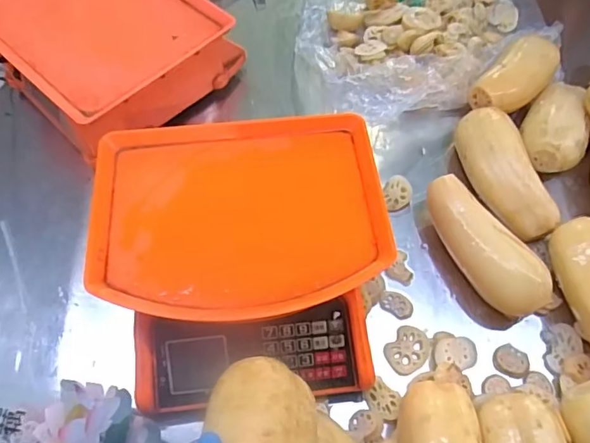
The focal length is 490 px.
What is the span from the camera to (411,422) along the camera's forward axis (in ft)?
1.492

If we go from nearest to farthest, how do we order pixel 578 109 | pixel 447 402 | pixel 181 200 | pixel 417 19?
pixel 447 402, pixel 181 200, pixel 578 109, pixel 417 19

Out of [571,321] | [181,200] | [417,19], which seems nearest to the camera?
[181,200]

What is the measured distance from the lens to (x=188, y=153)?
0.541 m

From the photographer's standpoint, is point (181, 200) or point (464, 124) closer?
point (181, 200)

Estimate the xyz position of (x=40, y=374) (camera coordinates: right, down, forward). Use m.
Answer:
(-0.272, 0.164, 0.527)

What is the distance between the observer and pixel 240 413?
0.344m

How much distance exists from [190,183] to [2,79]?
1.403 feet

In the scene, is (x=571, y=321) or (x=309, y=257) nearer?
(x=309, y=257)

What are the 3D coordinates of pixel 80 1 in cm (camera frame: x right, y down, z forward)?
(-29.4, -30.0, 67.2)

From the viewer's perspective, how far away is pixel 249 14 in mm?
842

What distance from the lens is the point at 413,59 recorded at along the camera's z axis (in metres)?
0.694

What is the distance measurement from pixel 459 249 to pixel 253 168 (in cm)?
25.3

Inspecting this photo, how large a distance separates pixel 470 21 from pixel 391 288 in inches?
19.20

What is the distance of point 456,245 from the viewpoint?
0.569 meters

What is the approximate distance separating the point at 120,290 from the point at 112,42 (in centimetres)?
35.0

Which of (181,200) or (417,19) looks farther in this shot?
(417,19)

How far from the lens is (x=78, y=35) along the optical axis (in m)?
0.639

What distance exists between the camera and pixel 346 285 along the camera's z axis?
0.461 m

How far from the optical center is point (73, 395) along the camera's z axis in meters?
0.493

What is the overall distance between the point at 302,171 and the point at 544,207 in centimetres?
29.9

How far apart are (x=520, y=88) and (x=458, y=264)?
0.272m

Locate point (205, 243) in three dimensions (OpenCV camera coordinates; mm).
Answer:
(-89, 22, 488)
